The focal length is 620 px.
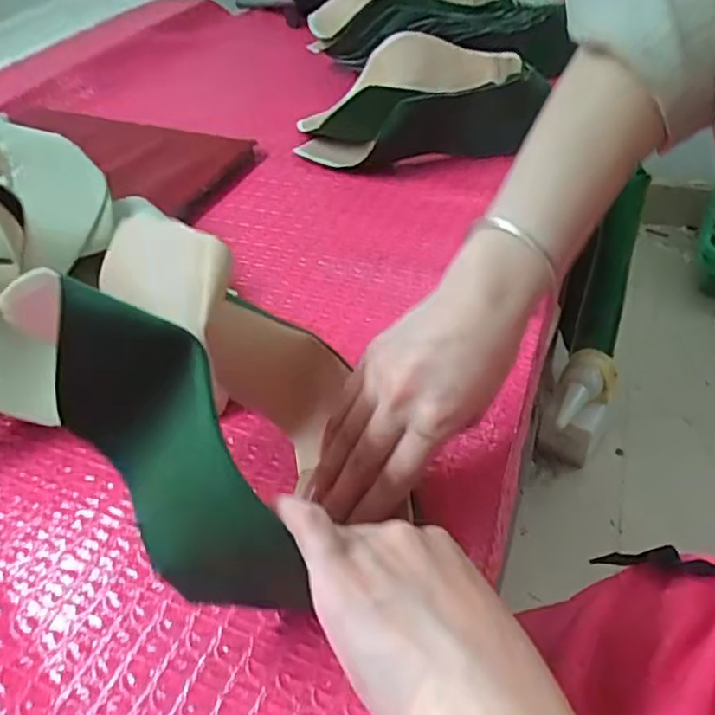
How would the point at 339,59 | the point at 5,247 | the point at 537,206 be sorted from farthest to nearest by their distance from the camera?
1. the point at 339,59
2. the point at 5,247
3. the point at 537,206

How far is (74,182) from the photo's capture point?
1.483ft

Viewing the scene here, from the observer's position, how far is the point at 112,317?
0.23 metres

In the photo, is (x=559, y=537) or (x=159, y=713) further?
(x=559, y=537)

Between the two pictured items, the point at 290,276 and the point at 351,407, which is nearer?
the point at 351,407

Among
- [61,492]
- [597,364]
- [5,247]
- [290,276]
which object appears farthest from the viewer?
[597,364]

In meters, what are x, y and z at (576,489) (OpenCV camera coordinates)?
(0.448, 0.271, 1.270)

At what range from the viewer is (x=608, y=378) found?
121.3cm

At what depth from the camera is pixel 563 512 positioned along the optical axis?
126.1cm

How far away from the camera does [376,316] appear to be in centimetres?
45.3

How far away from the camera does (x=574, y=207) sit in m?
0.30

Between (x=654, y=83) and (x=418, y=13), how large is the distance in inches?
21.14

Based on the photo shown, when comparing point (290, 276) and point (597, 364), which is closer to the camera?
point (290, 276)

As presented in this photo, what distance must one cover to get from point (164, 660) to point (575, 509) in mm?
1128

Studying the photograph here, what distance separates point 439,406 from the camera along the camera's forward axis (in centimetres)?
27.8

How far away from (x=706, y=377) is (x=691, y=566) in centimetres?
119.2

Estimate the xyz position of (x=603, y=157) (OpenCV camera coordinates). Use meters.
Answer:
(0.118, -0.096, 0.298)

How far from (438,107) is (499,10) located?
249 millimetres

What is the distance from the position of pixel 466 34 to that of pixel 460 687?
0.72 m

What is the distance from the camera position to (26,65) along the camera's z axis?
2.762 feet

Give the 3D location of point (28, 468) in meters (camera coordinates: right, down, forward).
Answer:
(-0.196, 0.066, 0.369)

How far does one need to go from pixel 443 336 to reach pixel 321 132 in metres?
0.43

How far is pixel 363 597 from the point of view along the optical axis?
197 mm
